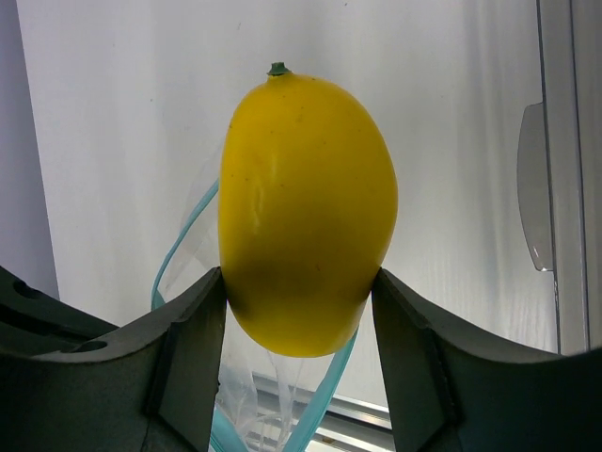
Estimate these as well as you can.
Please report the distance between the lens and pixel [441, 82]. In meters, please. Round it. 0.29m
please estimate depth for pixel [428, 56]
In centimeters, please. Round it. 30cm
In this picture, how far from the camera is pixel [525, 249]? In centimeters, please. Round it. 28cm
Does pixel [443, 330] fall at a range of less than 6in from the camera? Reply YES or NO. YES
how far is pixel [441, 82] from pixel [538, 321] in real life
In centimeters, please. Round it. 20cm
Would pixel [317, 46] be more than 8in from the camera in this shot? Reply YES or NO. YES
